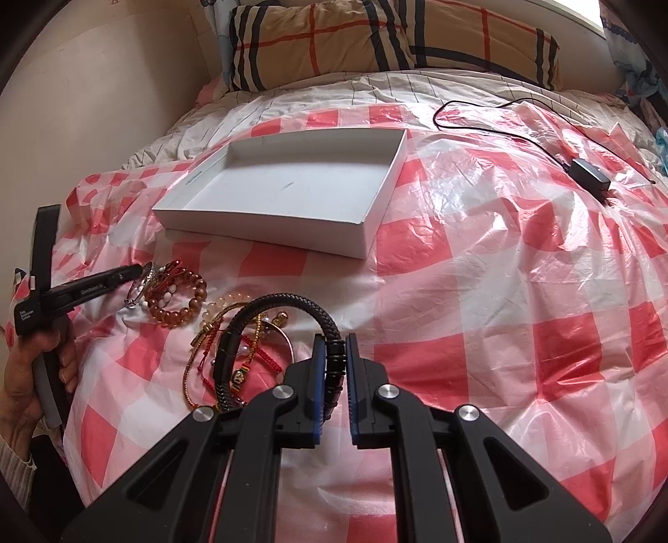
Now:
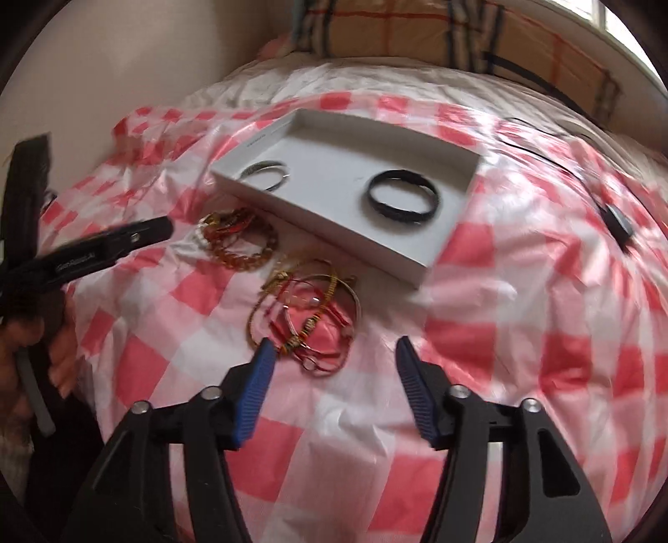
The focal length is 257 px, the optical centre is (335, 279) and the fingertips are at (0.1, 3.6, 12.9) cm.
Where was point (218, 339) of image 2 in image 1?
[157, 402]
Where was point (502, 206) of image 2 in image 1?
[449, 190]
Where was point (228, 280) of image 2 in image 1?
[165, 339]
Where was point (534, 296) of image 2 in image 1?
[507, 286]
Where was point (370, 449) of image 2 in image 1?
[318, 515]
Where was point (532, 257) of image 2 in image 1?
[496, 237]
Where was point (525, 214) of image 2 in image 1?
[477, 192]
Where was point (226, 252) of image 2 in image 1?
[160, 311]
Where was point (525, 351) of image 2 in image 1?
[510, 359]
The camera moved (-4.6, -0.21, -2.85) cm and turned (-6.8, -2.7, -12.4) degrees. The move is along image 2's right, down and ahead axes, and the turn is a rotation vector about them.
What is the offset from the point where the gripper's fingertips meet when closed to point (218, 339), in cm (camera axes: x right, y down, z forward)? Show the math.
Same point in image 1: (157, 402)
Lens distortion: too large to triangulate
Estimated depth ~ 18.1 cm
Right of the camera ~ -9.1 cm
Down from the camera ~ 4.6 cm
From the fingertips = (right, down, depth) - fingertips = (-9.1, 4.6, 18.1) - (0.1, 3.6, 12.9) = (-9.2, 1.0, 5.2) cm
If I closed now, would that point be between the fingertips? no
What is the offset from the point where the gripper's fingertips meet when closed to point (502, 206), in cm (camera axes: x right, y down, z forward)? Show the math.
Same point in image 1: (449, 190)
Lens distortion: too large to triangulate
Estimated depth ~ 22.6 cm
Right of the camera ~ 18.1 cm
Down from the camera ~ -8.0 cm
From the fingertips = (right, down, depth) - fingertips = (18.1, -8.0, 22.6) - (0.1, 3.6, 12.9) = (18.0, -11.6, 9.7) cm
If I closed now, would that point be between the fingertips? no
